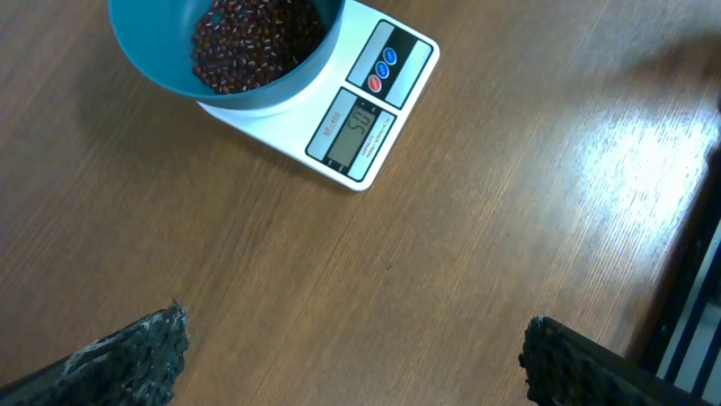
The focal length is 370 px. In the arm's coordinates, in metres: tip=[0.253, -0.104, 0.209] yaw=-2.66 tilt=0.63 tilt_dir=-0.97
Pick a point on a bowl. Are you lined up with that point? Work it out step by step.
Bowl: at (158, 68)
Where the gripper would land if lowered straight down: (382, 287)
Error right in the picture: about -0.161 m
Error up in the picture: about 0.159 m
Picture right, in the arm's axes = (cos(yaw), sin(yaw)) = (cos(-2.66), sin(-2.66)) = (-0.886, -0.463)
Picture up, in the arm's axes = (-sin(yaw), cos(yaw)) = (0.463, -0.886)
Move = error right * picture right + error up * picture up = -0.161 * (-0.886, -0.463) + 0.159 * (0.463, -0.886) = (0.216, -0.066) m
New position = tip + move = (0.253, -0.104) + (0.216, -0.066) = (0.469, -0.170) m
Distance to move = sqrt(0.216^2 + (-0.066)^2) = 0.226 m
Lined up (within 0.02 m)? 0.226 >= 0.02, so no
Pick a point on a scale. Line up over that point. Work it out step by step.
Scale: at (372, 113)
Where the gripper would land if lowered straight down: (382, 287)
Error right in the picture: about -0.008 m
Error up in the picture: about 0.149 m
Picture right, in the arm's axes = (cos(yaw), sin(yaw)) = (cos(-2.66), sin(-2.66)) = (-0.886, -0.463)
Picture up, in the arm's axes = (-sin(yaw), cos(yaw)) = (0.463, -0.886)
Move = error right * picture right + error up * picture up = -0.008 * (-0.886, -0.463) + 0.149 * (0.463, -0.886) = (0.076, -0.128) m
New position = tip + move = (0.253, -0.104) + (0.076, -0.128) = (0.329, -0.232) m
Distance to move = sqrt(0.076^2 + (-0.128)^2) = 0.149 m
Lined up already (within 0.02 m)? 0.149 >= 0.02, so no
